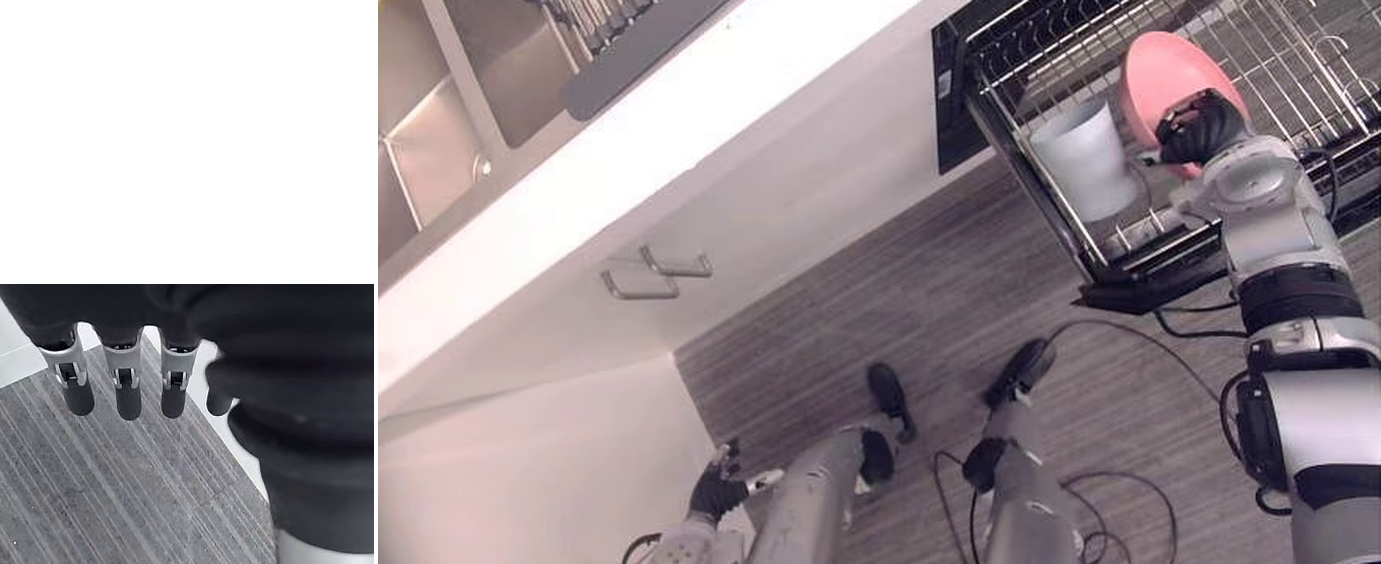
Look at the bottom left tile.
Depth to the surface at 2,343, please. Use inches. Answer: 23 in
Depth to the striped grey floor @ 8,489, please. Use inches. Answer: 22 in
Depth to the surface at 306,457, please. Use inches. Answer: 2 in
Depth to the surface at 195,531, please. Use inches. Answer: 24 in
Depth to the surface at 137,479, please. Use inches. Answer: 24 in
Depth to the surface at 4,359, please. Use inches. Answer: 24 in
